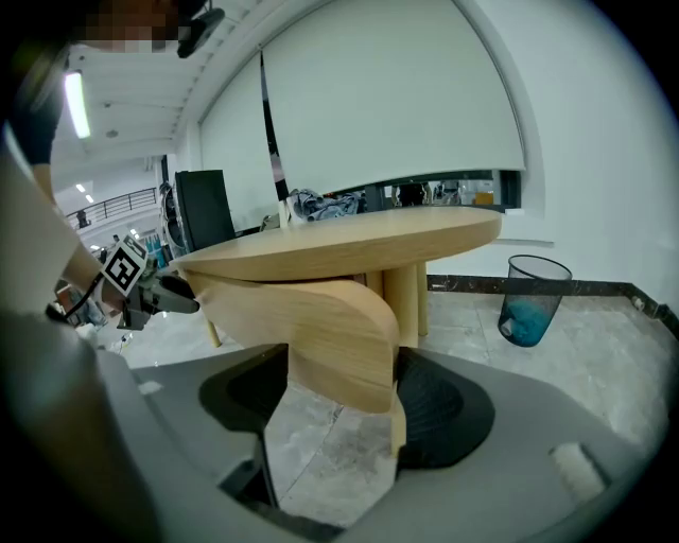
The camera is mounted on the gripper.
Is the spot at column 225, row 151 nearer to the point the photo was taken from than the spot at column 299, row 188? nope
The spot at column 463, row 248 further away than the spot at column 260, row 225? nope
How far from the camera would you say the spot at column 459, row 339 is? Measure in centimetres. Maybe 46.2 cm.
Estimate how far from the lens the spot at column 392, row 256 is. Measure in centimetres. I'd say 6.6 cm.
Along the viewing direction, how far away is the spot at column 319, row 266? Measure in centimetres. About 7.1 cm.
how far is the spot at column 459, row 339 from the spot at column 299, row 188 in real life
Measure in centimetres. About 143.6 cm apart.
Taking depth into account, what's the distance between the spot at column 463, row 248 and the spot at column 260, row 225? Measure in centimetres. Close to 182.8 cm.
